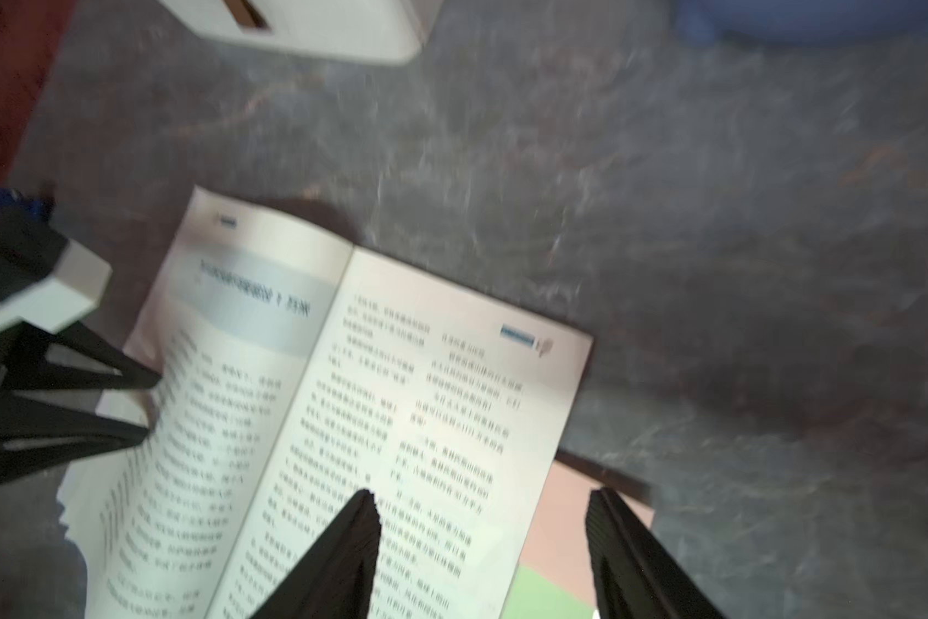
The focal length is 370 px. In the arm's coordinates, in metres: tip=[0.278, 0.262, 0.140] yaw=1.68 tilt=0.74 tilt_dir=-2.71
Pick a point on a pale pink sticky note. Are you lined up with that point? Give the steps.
Pale pink sticky note: pixel (553, 555)
Going straight down, the gripper lands at: (540, 447)
Offset right in the picture ≈ 0.005 m
Offset up in the picture ≈ -0.053 m
Picture right, in the arm's axes = (cos(yaw), sin(yaw)) = (cos(1.68), sin(1.68)) = (-0.109, 0.994)
Picture up, in the arm's axes = (-sin(yaw), cos(yaw)) = (-0.994, -0.109)
Move = offset right · picture right + offset up · picture up = 0.005 · (-0.109, 0.994) + (-0.053) · (-0.994, -0.109) = (0.052, 0.011) m
Target = tip + move = (0.278, 0.262) + (0.052, 0.011) = (0.330, 0.273) m
Length of the move = √(0.052² + 0.011²) = 0.053 m
Lined up (within 0.02 m)? 0.053 ≥ 0.02, so no
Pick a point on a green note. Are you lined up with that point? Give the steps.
Green note: pixel (542, 610)
Going straight down, the gripper lands at: (540, 447)
Offset right in the picture ≈ -0.002 m
Offset up in the picture ≈ -0.078 m
Picture right, in the arm's axes = (cos(yaw), sin(yaw)) = (cos(1.68), sin(1.68)) = (-0.109, 0.994)
Picture up, in the arm's axes = (-sin(yaw), cos(yaw)) = (-0.994, -0.109)
Move = offset right · picture right + offset up · picture up = -0.002 · (-0.109, 0.994) + (-0.078) · (-0.994, -0.109) = (0.078, 0.007) m
Target = tip + move = (0.278, 0.262) + (0.078, 0.007) = (0.356, 0.269) m
Length of the move = √(0.078² + 0.007²) = 0.078 m
Lined up (within 0.02 m)? 0.078 ≥ 0.02, so no
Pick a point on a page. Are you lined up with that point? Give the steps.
Page: pixel (432, 401)
Going straight down, the gripper lands at: (540, 447)
Offset right in the picture ≈ -0.066 m
Offset up in the picture ≈ 0.023 m
Picture right, in the arm's axes = (cos(yaw), sin(yaw)) = (cos(1.68), sin(1.68)) = (-0.109, 0.994)
Picture up, in the arm's axes = (-sin(yaw), cos(yaw)) = (-0.994, -0.109)
Move = offset right · picture right + offset up · picture up = -0.066 · (-0.109, 0.994) + 0.023 · (-0.994, -0.109) = (-0.016, -0.068) m
Target = tip + move = (0.278, 0.262) + (-0.016, -0.068) = (0.262, 0.194) m
Length of the move = √((-0.016)² + (-0.068)²) = 0.070 m
Lined up (within 0.02 m)? 0.070 ≥ 0.02, so no
